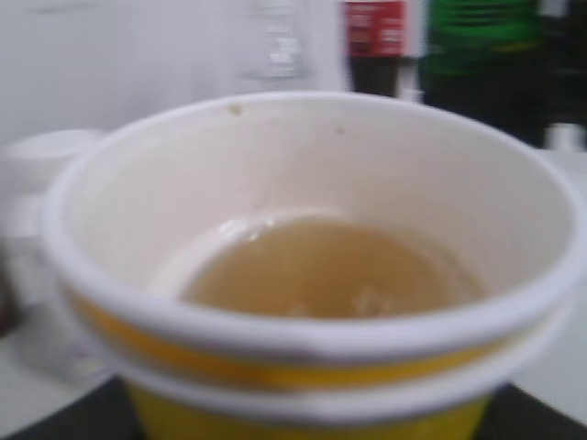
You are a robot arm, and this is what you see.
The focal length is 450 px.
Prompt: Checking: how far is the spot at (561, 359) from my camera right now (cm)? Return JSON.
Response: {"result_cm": 22.8}

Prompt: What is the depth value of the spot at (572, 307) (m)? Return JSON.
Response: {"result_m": 0.257}

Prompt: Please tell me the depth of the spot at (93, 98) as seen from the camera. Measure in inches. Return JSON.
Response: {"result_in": 14.2}

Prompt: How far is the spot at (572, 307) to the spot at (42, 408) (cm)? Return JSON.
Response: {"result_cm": 28.3}

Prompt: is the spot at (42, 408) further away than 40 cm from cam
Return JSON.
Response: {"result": false}

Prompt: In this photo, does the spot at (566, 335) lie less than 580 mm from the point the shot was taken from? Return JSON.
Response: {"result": true}

